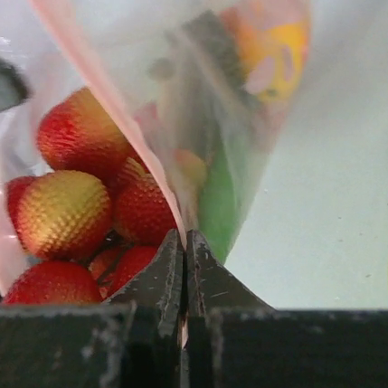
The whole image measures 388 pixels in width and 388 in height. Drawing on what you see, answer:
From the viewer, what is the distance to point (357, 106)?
33.8cm

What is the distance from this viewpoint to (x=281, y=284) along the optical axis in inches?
14.19

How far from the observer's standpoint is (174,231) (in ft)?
0.453

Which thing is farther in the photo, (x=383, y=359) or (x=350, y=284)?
(x=350, y=284)

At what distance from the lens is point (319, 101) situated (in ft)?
1.171

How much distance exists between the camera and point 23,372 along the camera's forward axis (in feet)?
0.101

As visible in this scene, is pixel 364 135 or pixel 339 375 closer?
pixel 339 375

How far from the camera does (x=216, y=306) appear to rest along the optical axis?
0.078m

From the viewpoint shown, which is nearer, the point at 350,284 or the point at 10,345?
the point at 10,345

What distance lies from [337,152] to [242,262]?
13.7 centimetres

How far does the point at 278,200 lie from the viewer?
37.0 centimetres

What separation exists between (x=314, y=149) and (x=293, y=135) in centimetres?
2.6

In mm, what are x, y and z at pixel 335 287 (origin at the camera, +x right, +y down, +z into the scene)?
(121, 80, 334)

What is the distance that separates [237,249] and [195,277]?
29.9 centimetres

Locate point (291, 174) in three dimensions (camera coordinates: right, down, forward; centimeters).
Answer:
(9.1, -1.8, 36.5)

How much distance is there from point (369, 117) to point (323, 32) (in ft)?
0.310

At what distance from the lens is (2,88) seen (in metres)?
0.142

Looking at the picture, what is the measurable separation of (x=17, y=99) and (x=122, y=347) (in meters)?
0.138

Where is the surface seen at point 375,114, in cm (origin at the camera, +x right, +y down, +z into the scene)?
(15.3, -6.7, 32.9)

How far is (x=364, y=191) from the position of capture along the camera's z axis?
12.93 inches
